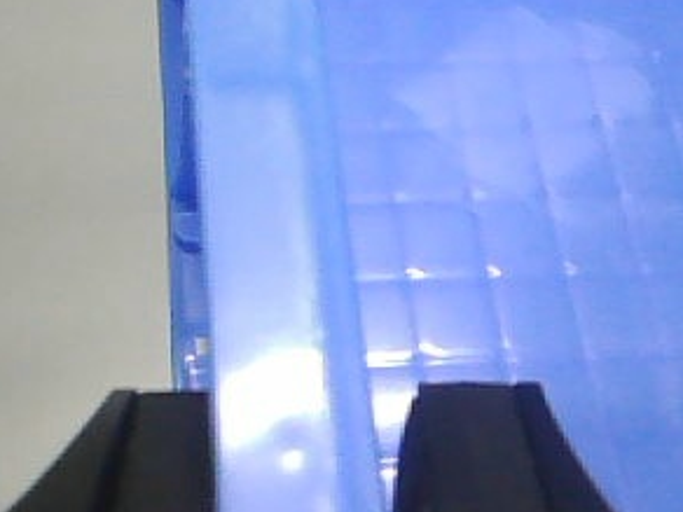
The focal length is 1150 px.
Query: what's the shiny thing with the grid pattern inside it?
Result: It looks like a blue plastic bin or tray.
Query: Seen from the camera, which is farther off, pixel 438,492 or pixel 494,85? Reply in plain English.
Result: Between pixel 438,492 and pixel 494,85, the object deeper in the scene is pixel 494,85.
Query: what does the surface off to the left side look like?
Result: It's a plain, light grey-beige surface.
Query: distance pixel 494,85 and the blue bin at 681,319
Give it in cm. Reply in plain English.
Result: Going straight from pixel 494,85 to the blue bin at 681,319 covers 8.1 centimetres.
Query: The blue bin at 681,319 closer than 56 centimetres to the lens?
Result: Yes.
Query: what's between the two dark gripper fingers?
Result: the rim of the blue bin
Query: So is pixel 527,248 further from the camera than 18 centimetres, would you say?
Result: Yes.
